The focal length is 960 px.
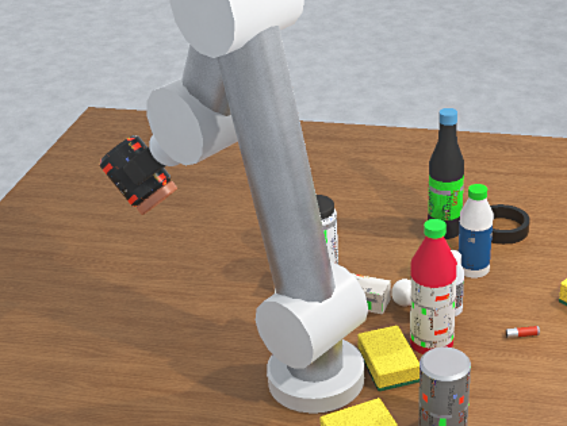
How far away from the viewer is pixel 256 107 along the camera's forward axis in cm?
115.1

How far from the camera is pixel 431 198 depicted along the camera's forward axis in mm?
1643

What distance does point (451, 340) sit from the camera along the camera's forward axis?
4.607 ft

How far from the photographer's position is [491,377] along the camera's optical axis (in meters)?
1.352

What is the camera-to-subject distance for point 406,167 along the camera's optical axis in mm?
1895

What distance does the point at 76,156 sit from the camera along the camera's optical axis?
2.017 metres

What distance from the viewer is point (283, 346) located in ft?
4.228

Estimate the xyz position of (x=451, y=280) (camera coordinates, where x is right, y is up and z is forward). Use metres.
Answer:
(0.238, -0.095, 1.341)

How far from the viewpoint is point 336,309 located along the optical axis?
4.167ft

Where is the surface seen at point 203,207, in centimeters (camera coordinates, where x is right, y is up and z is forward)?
(-14.8, 0.9, 181.1)

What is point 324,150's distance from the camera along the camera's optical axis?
1.973 m
